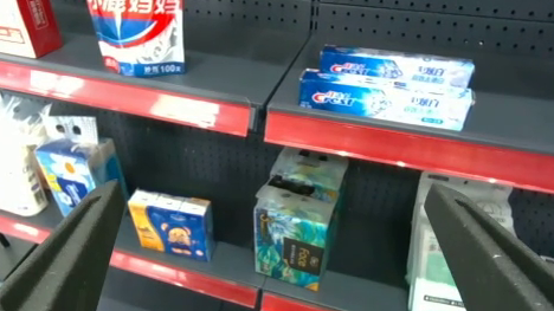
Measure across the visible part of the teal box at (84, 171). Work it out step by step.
Actual size ≈ 14.7 cm
Edges: (48, 181), (118, 162)
Size in the image = √((118 − 48)² + (181 − 162)²) = 73 px
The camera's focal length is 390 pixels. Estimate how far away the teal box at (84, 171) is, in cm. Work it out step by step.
Depth = focal length × actual size ÷ size in the image = 390 × 14.7 ÷ 73 = 78.5 cm
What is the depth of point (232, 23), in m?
0.721
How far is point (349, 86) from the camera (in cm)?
46.7
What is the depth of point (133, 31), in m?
0.517
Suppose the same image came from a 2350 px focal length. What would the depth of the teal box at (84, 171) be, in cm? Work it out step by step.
Depth = focal length × actual size ÷ size in the image = 2350 × 14.7 ÷ 73 = 473.2 cm
